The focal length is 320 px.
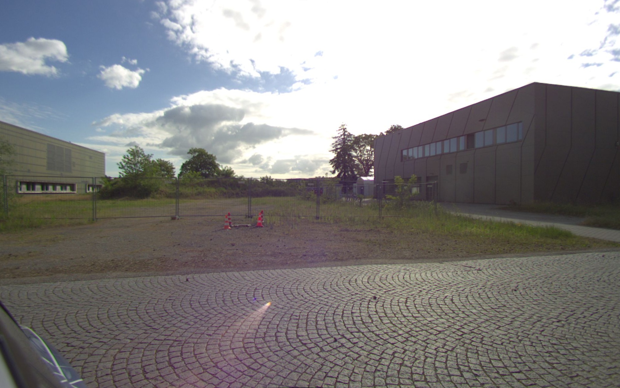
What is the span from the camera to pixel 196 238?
10.0 metres

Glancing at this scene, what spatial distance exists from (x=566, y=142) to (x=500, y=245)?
24.8 meters

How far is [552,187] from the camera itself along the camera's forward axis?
26.7 metres

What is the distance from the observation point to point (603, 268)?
20.4 feet

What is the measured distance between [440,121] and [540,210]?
61.5 feet

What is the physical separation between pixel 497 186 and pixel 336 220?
72.9 ft

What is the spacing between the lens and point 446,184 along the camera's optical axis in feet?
121

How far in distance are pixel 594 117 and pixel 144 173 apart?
183 feet

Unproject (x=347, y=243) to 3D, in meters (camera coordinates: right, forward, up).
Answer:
(1.24, 9.38, -1.44)

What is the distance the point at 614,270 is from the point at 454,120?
106 ft

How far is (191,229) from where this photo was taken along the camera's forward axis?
12340mm

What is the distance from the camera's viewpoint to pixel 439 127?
125 feet

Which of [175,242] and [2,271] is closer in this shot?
[2,271]

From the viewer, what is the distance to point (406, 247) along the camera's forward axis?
8877mm

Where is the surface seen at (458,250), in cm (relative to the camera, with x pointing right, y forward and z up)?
(393, 825, -143)

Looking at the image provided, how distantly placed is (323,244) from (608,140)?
108ft

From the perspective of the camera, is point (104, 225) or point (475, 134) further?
point (475, 134)

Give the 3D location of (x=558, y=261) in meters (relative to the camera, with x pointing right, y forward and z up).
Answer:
(5.49, 6.98, -1.44)

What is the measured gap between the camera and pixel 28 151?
48601 millimetres

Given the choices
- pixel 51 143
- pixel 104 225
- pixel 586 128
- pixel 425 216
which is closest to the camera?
pixel 104 225

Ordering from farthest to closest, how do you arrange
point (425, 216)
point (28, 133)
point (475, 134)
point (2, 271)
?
1. point (28, 133)
2. point (475, 134)
3. point (425, 216)
4. point (2, 271)

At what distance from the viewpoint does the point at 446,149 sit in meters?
37.9

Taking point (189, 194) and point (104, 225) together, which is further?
point (189, 194)
